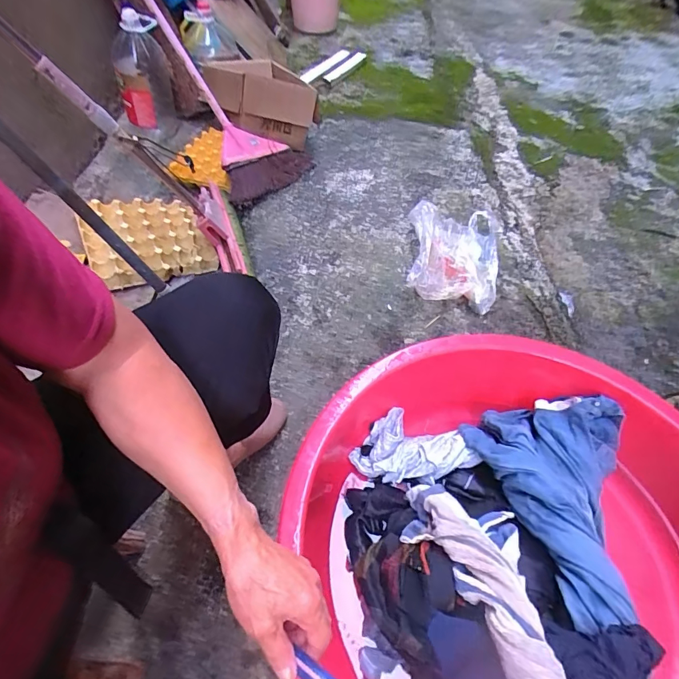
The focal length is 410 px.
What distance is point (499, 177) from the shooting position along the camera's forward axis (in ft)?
4.36

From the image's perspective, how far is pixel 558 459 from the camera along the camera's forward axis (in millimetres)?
677

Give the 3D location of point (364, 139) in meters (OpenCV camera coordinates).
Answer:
(0.085, -0.682, 1.401)

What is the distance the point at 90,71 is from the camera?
1165mm

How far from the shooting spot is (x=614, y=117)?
1525 mm

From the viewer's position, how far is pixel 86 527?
0.35 metres

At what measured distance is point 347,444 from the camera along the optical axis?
74.7 cm

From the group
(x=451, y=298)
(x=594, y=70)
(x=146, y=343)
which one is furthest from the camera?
(x=594, y=70)

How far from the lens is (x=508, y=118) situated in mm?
1538

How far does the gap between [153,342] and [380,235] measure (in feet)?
2.81

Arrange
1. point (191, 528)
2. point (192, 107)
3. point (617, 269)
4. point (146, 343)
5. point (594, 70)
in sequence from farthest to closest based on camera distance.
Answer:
1. point (594, 70)
2. point (192, 107)
3. point (617, 269)
4. point (191, 528)
5. point (146, 343)

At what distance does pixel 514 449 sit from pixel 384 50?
1731mm

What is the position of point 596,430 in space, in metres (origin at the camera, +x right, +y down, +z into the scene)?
(0.440, 0.155, 0.702)

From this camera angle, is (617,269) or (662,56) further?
(662,56)

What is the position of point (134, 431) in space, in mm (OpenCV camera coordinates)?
(-175, 79, 352)

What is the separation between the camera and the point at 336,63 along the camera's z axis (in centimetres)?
171.1

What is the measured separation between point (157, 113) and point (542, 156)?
1.30m

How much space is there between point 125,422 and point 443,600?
0.46 meters

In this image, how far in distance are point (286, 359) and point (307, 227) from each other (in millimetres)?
422

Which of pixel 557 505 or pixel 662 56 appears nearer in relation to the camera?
pixel 557 505

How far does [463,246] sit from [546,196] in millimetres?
476

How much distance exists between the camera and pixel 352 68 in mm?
1648

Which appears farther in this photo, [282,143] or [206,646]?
[282,143]
